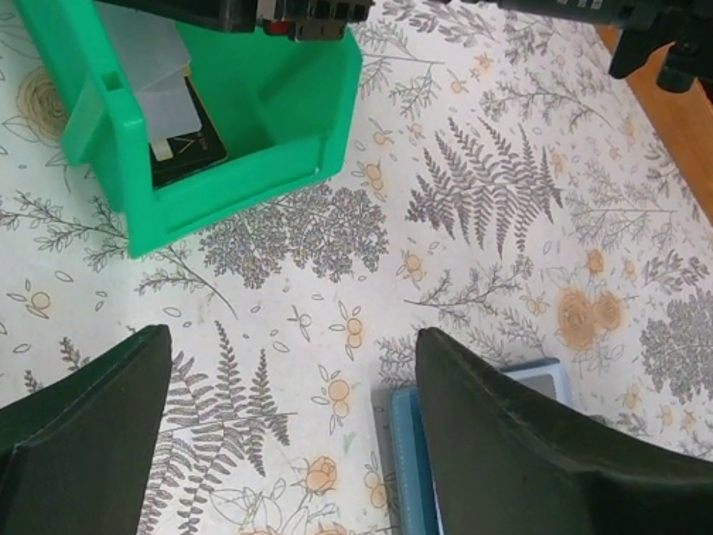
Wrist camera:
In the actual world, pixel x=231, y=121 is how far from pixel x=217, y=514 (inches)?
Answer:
~7.6 in
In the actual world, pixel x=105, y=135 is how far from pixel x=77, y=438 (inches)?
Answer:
~7.3 in
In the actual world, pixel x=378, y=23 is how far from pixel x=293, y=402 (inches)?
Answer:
~9.8 in
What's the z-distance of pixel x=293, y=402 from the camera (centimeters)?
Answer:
Estimated at 30.9 cm.
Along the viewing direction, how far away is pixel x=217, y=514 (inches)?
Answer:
The camera is 10.8 in from pixel x=217, y=514.
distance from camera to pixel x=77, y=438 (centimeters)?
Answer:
It's 8.5 cm away.
